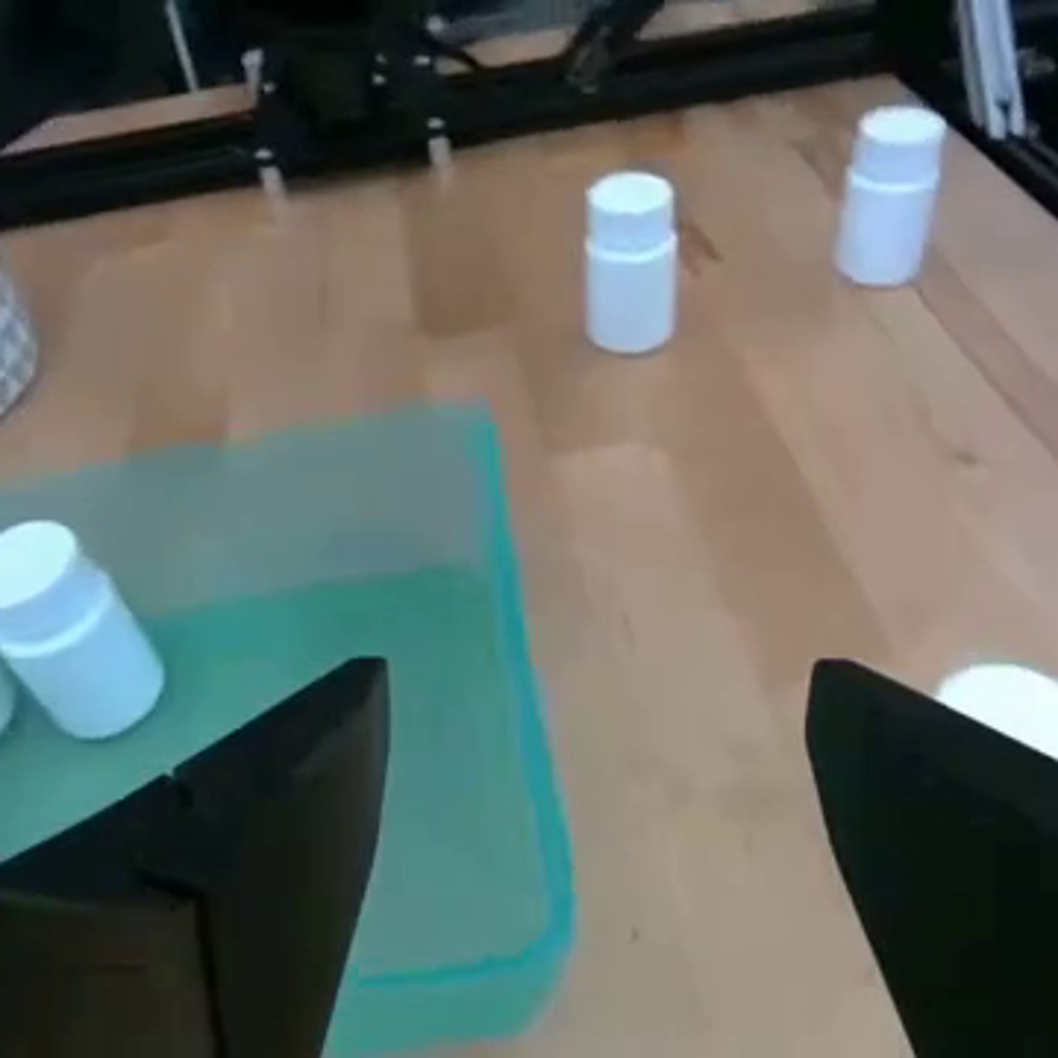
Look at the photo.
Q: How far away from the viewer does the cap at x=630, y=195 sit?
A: 39.8 cm.
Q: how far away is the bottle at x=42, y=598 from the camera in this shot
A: 28.0 cm.
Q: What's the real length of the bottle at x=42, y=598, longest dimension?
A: 7.7 cm.
